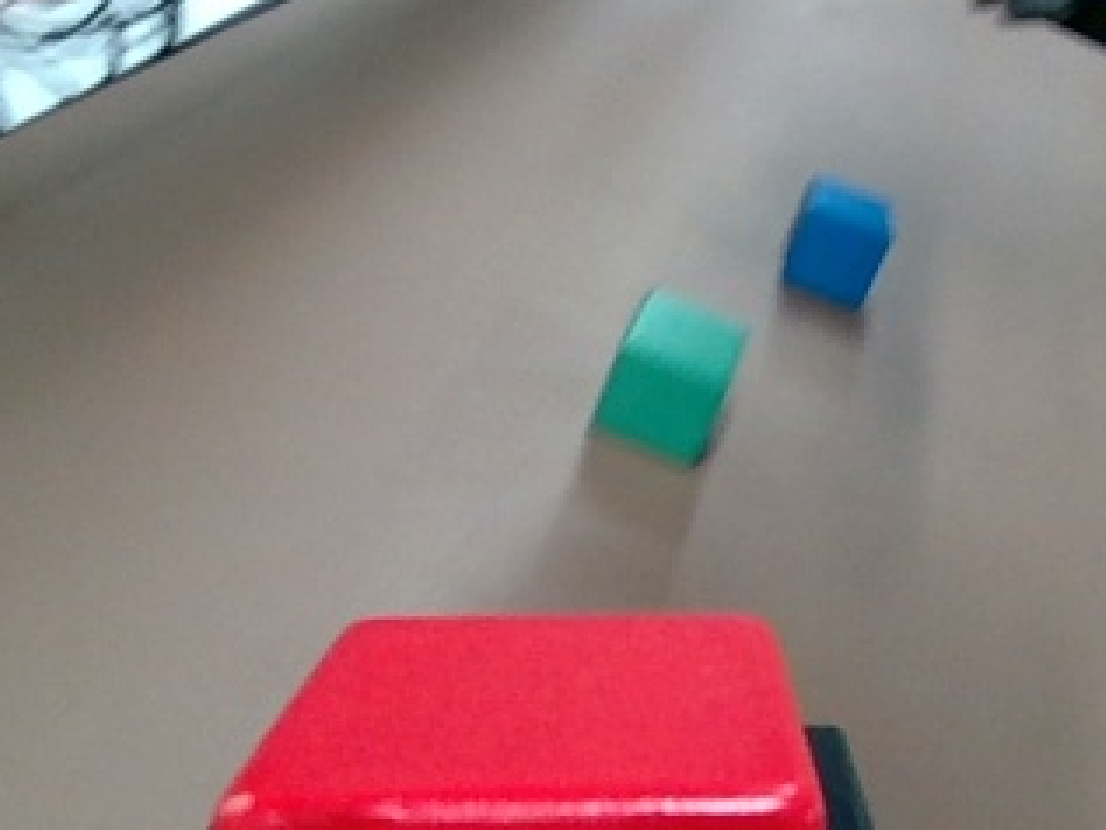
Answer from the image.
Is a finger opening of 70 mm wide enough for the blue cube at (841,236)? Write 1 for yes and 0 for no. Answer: 1
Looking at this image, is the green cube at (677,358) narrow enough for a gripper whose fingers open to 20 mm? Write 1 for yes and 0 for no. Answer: 0
